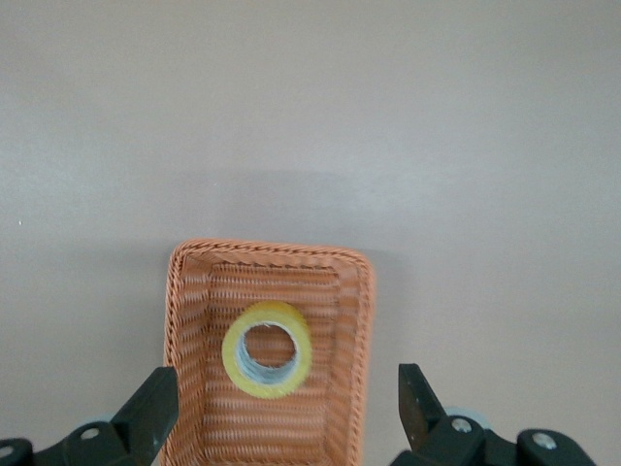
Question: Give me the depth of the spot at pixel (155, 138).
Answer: ~0.487 metres.

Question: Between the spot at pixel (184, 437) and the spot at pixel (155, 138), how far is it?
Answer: ~0.393 metres.

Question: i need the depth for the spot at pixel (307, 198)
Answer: ~0.490 metres.

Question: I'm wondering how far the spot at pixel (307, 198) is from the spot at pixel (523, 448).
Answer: ~0.414 metres.

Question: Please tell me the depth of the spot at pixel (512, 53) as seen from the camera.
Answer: ~0.477 metres.

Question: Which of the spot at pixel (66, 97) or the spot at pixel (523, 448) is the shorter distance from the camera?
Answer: The spot at pixel (523, 448).

